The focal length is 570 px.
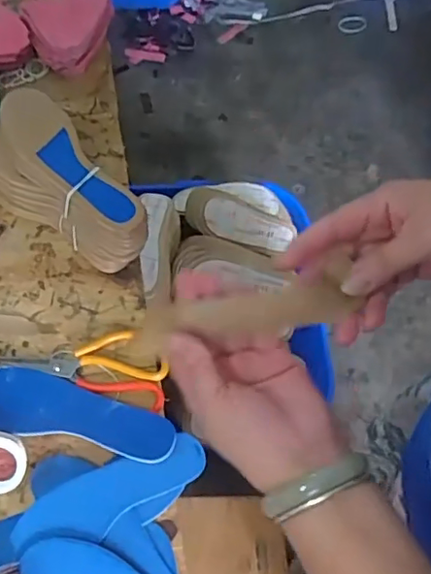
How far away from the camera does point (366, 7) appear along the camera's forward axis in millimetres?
1965

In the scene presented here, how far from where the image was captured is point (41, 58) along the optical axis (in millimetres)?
805

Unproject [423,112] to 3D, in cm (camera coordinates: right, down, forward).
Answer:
(60.8, -51.6, 183.4)

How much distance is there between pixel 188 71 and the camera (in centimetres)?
180.6

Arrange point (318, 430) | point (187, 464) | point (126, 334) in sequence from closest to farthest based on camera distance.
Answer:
point (318, 430) → point (187, 464) → point (126, 334)

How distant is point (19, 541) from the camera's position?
21.57 inches

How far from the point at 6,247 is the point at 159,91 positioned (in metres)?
1.193

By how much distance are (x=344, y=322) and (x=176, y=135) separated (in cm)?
140.3

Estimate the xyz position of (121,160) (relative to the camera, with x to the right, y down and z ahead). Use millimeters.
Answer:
(-129, -167, 764)

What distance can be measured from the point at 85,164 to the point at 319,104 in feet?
4.189

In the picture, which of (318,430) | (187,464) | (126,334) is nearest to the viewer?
(318,430)

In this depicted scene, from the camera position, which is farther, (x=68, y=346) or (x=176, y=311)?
(x=68, y=346)

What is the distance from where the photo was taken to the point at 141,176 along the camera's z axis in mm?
1621

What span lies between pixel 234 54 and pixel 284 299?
1.640 metres

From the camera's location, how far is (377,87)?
1840mm

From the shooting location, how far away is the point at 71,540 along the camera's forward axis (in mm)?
549

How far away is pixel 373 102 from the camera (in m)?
1.814

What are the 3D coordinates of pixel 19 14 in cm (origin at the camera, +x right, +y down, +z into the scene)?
(-28.0, -38.4, 80.2)

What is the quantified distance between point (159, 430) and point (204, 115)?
4.301 ft

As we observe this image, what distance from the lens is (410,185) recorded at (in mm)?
382

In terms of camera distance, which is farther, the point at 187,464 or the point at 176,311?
the point at 187,464

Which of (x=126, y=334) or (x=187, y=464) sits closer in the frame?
(x=187, y=464)

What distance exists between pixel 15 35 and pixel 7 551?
66.2cm
